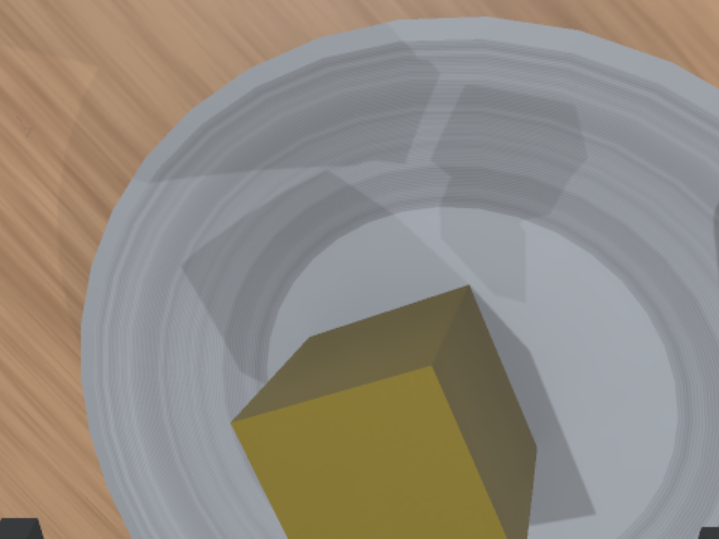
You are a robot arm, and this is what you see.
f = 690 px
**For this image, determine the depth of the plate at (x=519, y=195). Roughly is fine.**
12 cm

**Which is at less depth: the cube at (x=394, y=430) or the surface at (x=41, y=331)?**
the cube at (x=394, y=430)

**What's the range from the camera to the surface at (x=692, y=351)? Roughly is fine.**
12 cm

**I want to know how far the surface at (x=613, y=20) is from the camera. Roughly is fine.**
11 cm

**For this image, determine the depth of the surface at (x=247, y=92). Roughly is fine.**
11 cm

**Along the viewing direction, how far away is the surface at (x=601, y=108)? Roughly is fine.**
10 cm

